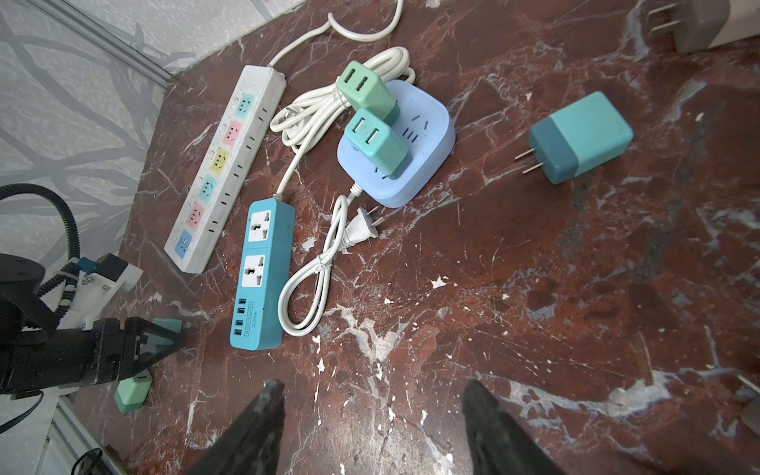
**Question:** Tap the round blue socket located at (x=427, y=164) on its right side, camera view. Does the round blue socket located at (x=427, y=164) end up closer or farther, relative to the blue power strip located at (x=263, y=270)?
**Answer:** closer

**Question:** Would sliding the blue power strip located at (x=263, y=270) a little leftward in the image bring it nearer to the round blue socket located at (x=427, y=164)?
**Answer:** no

